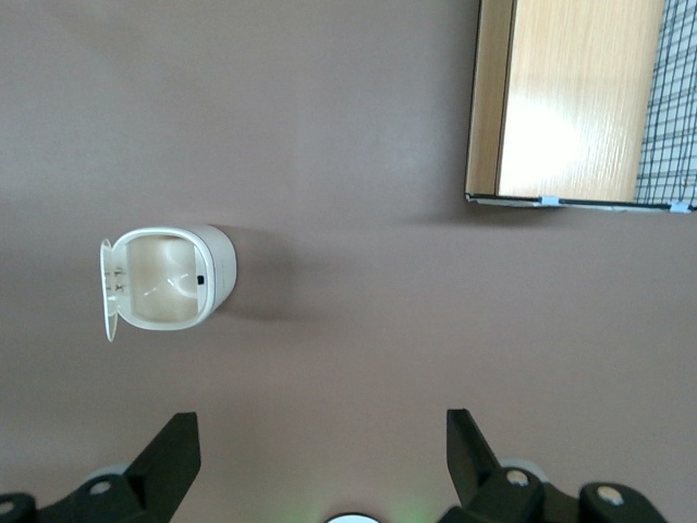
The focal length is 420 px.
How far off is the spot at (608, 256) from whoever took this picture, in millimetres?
639 millimetres

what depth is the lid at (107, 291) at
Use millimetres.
496 millimetres

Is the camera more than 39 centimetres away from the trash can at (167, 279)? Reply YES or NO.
YES

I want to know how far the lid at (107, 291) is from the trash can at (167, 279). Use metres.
0.069 metres

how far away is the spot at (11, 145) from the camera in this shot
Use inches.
24.5 inches

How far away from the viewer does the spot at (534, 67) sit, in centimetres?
44.0 centimetres

